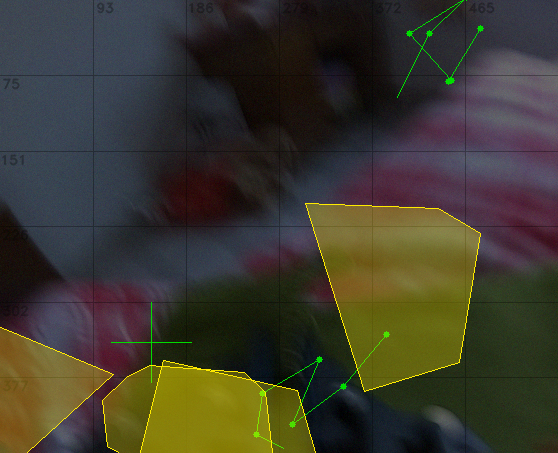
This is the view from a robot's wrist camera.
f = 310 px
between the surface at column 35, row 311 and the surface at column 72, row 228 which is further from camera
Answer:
the surface at column 72, row 228
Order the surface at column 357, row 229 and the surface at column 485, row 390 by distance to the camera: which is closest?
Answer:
the surface at column 485, row 390
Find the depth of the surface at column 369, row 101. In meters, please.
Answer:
1.849 meters
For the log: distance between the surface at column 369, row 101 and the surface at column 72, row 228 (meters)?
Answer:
1.903 meters
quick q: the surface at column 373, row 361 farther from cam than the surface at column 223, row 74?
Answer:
no
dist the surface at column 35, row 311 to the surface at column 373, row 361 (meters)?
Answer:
0.347 meters
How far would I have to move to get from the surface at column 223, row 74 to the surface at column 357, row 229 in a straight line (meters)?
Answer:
1.458 meters
